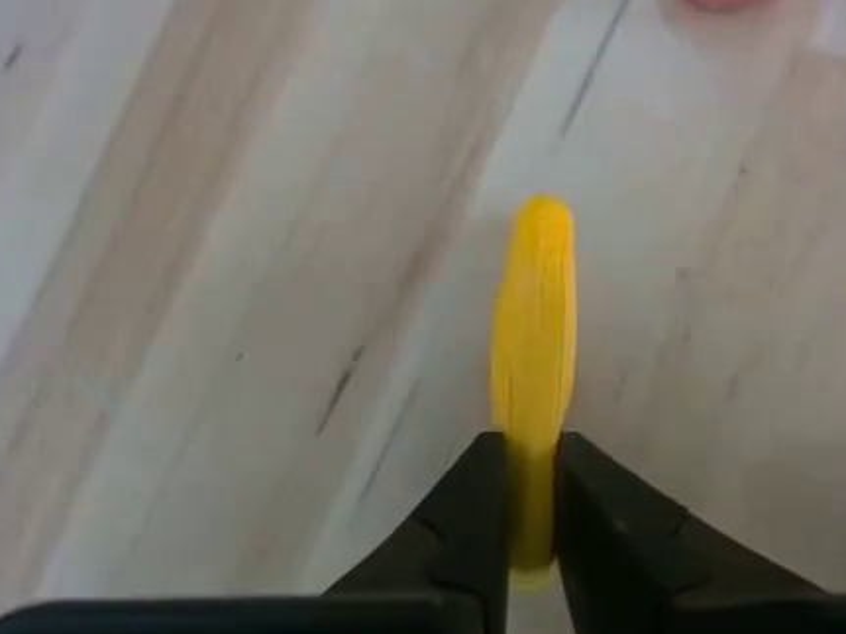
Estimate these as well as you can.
What's the slim yellow toy banana's width in millimeters?
13mm.
length the slim yellow toy banana please
In millimeters, please.
64mm.
Distance of the wooden bench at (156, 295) from the lens in millimeters?
122mm.
Give me the direct distance from the wooden bench to the slim yellow toy banana at (540, 324). In millimeters, please.
75mm.
